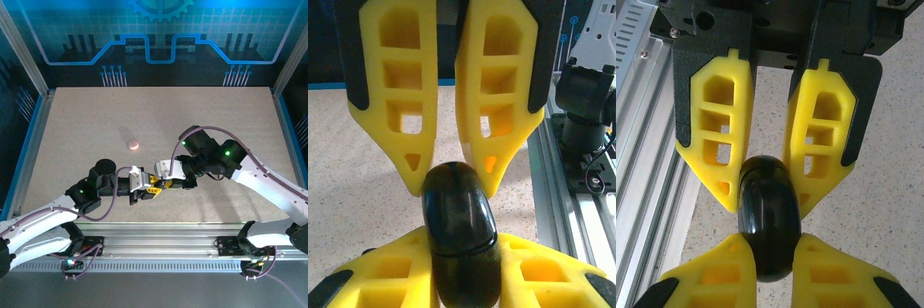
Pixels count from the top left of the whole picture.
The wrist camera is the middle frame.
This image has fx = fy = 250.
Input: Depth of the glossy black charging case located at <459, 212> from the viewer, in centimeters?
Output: 6.6 centimeters
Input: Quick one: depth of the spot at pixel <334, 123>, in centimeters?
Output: 56.5 centimeters
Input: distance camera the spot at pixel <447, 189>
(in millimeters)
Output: 71 millimeters
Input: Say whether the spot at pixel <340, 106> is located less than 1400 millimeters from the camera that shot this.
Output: Yes
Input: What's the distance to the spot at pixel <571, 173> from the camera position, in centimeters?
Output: 37.4 centimeters
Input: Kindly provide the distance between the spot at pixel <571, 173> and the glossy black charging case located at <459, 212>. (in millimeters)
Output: 350 millimeters
